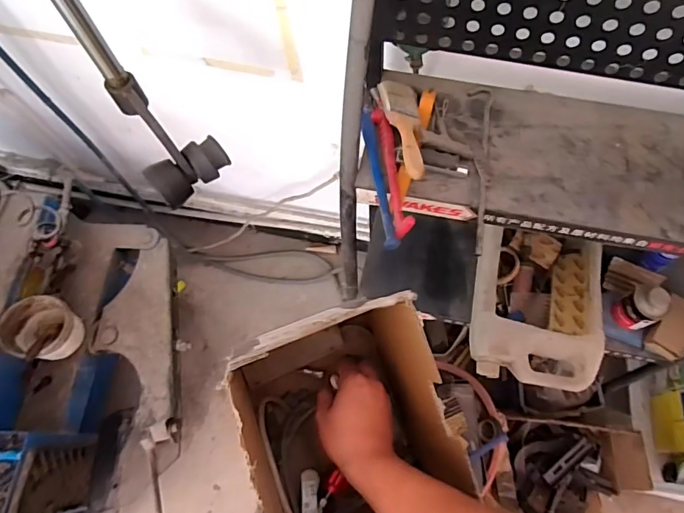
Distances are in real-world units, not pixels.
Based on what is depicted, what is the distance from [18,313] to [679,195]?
119.6cm

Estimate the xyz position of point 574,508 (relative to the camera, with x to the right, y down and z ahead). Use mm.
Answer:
(588, 628, 1152)

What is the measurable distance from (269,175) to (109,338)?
0.556 metres

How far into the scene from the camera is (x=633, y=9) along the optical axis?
476 millimetres

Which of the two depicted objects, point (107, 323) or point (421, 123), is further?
point (107, 323)

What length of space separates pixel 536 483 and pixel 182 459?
2.797 ft

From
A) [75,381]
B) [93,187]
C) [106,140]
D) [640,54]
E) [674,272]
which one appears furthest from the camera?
[93,187]

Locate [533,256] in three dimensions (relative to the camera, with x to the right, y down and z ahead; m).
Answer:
(0.387, -0.002, 0.896)

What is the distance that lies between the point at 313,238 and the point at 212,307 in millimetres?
374

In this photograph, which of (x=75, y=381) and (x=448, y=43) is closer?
(x=448, y=43)

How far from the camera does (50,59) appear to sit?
3.281 feet

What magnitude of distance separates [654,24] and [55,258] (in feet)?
3.806

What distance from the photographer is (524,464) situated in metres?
1.181

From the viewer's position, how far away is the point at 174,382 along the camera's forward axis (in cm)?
111.6

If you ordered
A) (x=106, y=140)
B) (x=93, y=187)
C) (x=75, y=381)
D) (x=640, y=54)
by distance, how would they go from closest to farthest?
(x=640, y=54), (x=75, y=381), (x=106, y=140), (x=93, y=187)

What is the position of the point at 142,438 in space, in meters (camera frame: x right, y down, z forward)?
(-0.418, 0.383, 1.063)

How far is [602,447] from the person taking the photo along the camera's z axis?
46.21 inches

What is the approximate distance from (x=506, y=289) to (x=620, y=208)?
33.4 centimetres

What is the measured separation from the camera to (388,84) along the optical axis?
2.119ft

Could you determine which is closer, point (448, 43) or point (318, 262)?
point (448, 43)

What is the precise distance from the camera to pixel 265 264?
1.486 meters

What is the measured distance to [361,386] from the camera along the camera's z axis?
1.719 feet

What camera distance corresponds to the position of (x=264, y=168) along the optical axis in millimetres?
1297
